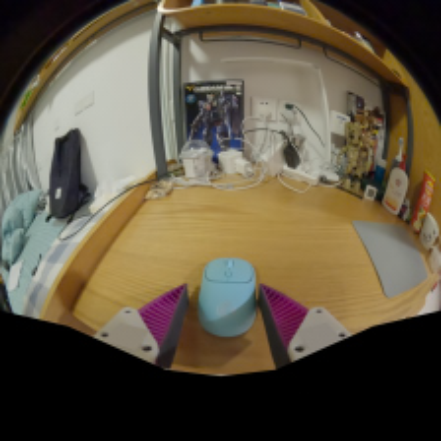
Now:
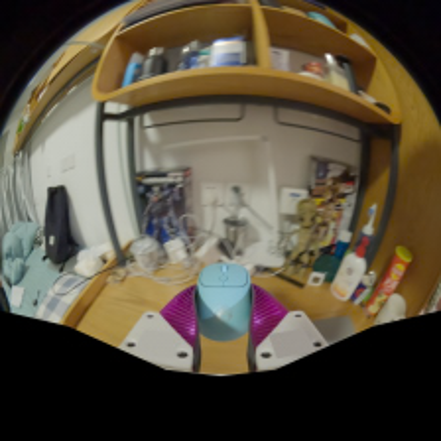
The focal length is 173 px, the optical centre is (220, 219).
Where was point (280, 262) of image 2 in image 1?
[336, 177]
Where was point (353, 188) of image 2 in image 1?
[382, 124]
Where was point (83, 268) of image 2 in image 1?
[102, 203]
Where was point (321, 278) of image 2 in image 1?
[374, 192]
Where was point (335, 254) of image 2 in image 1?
[375, 180]
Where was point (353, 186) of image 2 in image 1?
[382, 122]
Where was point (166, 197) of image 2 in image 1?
[221, 105]
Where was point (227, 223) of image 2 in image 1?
[284, 135]
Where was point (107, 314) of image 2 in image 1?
[153, 231]
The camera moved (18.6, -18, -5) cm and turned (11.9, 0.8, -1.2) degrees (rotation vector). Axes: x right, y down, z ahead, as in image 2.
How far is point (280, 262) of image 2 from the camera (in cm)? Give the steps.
Same point in image 1: (336, 177)
Lens distortion: too large to triangulate
Depth ≈ 54.7 cm
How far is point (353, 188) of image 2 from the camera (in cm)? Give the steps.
Same point in image 1: (382, 124)
Lens distortion: too large to triangulate
Depth ≈ 46.0 cm
